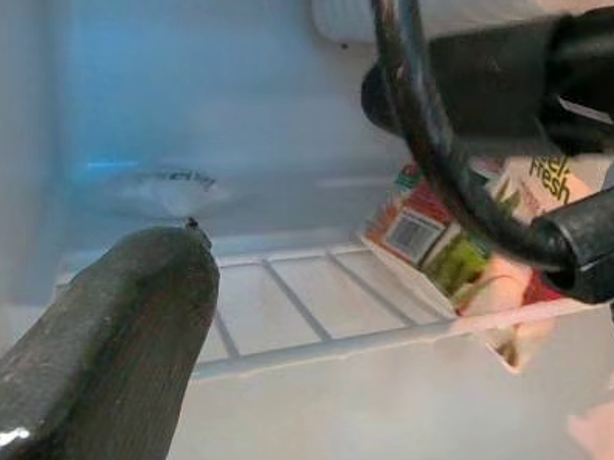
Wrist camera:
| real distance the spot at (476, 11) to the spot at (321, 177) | 23.4 cm. |
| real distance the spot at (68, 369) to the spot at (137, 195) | 29.0 cm. |
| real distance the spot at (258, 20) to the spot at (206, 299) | 33.2 cm. |
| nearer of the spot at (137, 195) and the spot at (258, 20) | The spot at (137, 195). |
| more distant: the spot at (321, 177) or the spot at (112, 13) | The spot at (321, 177). |
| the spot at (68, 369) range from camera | 6.5 cm. |
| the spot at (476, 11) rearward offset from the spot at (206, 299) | 10.8 cm. |
